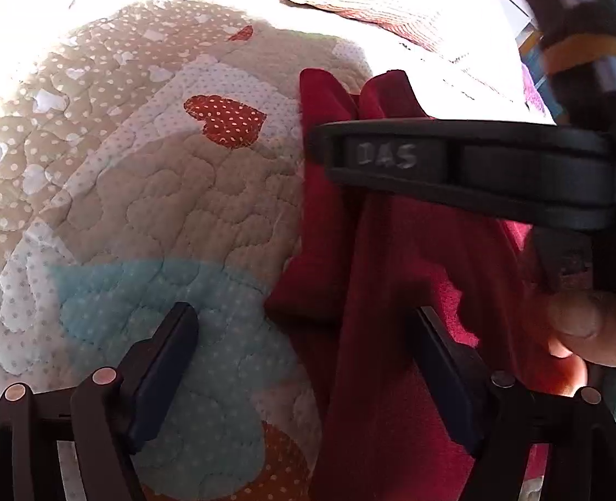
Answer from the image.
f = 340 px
How far is the dark red garment at (389, 308) away from the quilted bedspread at (86, 198)? Answer in meters.
0.125m
In this image, which is closer: point (276, 197) or the dark red garment at (389, 308)?
The dark red garment at (389, 308)
Find the distance between point (212, 307) and point (278, 283). Answer in meters.
0.026m
